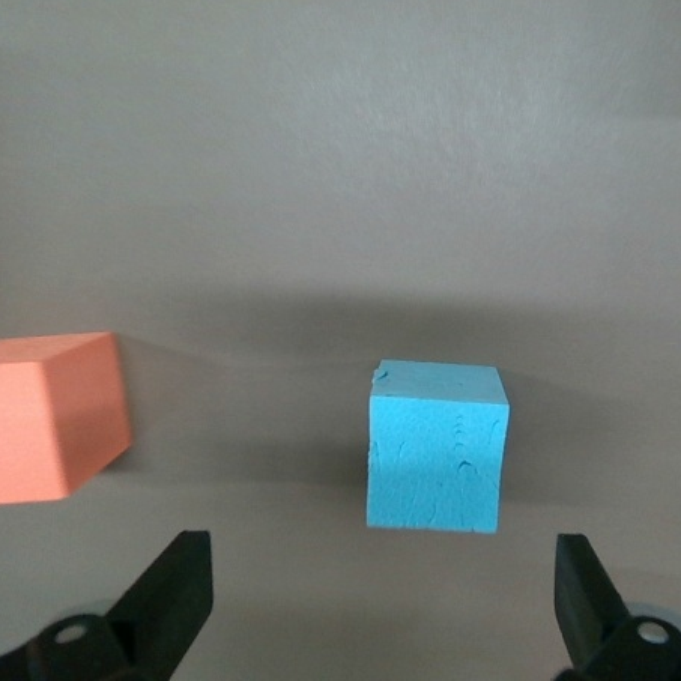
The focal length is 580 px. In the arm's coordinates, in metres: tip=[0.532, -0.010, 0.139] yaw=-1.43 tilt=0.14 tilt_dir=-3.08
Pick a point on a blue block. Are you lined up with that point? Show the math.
Blue block: at (439, 414)
Spot straight below the gripper: (400, 429)
Offset right in the picture ≈ 0.017 m
Offset up in the picture ≈ 0.006 m
Picture right, in the arm's axes = (cos(yaw), sin(yaw)) = (cos(-1.43), sin(-1.43)) = (0.140, -0.990)
Picture up, in the arm's axes = (-sin(yaw), cos(yaw)) = (0.990, 0.140)
Move = offset right × picture right + offset up × picture up = 0.017 × (0.140, -0.990) + 0.006 × (0.990, 0.140) = (0.008, -0.016) m
Target = tip + move = (0.532, -0.010) + (0.008, -0.016) = (0.540, -0.026) m
Length of the move = √(0.008² + (-0.016)²) = 0.018 m
Lined up (within 0.02 m)? 0.018 < 0.02, so yes
